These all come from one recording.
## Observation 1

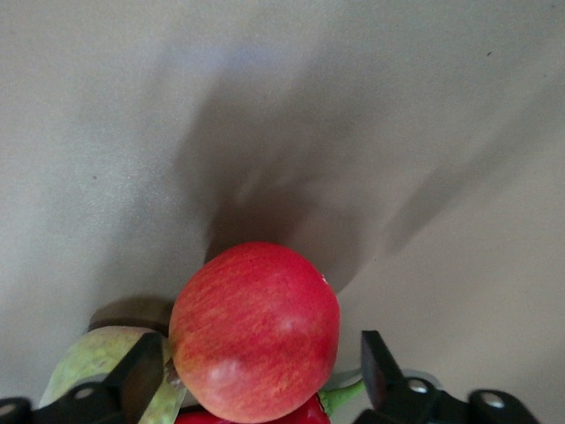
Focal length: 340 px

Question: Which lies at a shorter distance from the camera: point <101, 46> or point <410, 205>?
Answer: Closer: point <101, 46>

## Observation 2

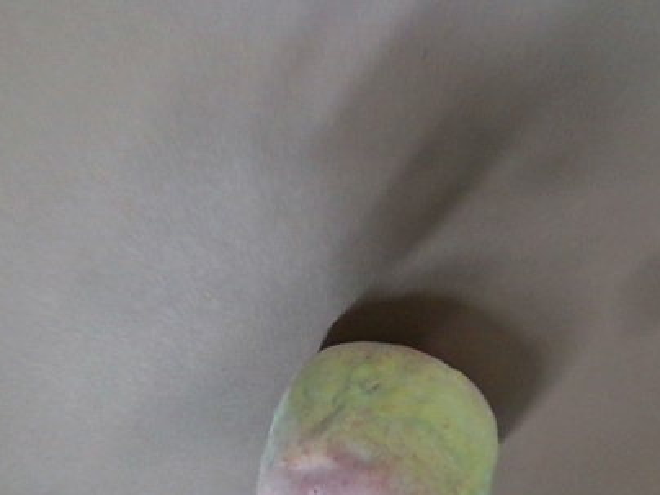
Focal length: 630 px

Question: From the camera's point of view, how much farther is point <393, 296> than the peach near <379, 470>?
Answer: Point <393, 296> is farther by 1.5 in.

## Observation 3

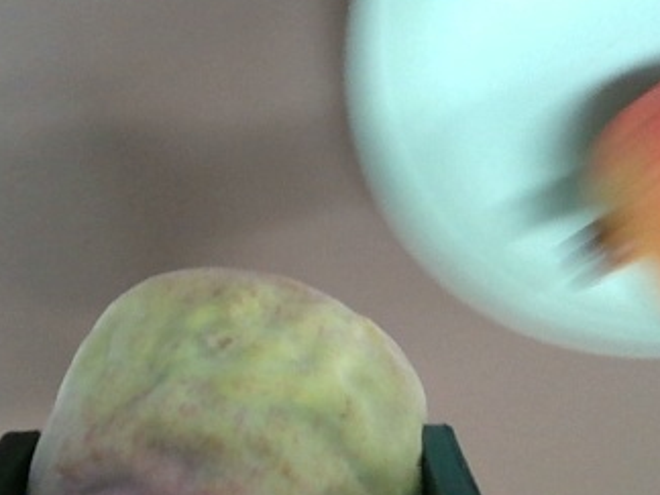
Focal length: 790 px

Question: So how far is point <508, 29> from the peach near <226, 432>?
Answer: 7.1 in

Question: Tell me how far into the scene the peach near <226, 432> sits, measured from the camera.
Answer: Depth: 5.3 in.

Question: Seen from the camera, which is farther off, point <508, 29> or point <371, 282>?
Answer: Point <371, 282> sits farther back.

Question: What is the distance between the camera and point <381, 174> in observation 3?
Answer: The depth is 11.4 in.

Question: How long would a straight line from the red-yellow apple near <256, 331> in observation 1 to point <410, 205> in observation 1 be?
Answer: Estimated: 3.9 in.

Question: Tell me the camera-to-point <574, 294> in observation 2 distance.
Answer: 7.4 in, roughly.

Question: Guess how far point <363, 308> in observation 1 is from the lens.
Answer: The depth is 8.2 in.

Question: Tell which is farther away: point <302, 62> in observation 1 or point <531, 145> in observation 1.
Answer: That's point <531, 145> in observation 1.

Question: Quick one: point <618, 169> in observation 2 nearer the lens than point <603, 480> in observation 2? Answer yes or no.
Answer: Yes

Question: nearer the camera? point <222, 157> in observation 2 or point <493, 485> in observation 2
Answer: Going with point <222, 157> in observation 2.

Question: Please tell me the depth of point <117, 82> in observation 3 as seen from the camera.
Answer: Roughly 10.7 in.

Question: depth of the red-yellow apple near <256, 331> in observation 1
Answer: Depth: 5.3 in.

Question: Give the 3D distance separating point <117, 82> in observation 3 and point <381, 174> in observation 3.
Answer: Looks like 4.0 in.

